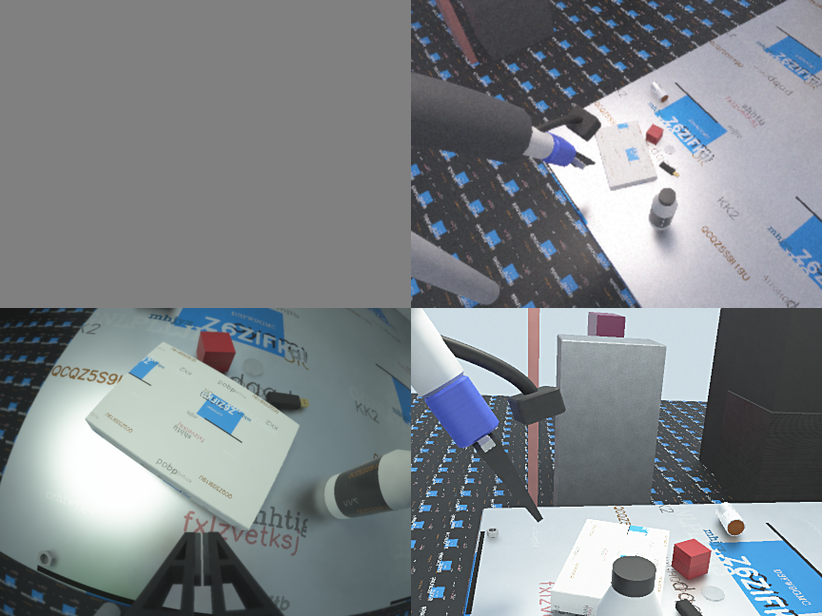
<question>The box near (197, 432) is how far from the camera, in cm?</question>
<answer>16.6 cm</answer>
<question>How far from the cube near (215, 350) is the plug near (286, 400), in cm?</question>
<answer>8.5 cm</answer>
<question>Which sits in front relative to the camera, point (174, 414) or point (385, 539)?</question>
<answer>Point (174, 414)</answer>
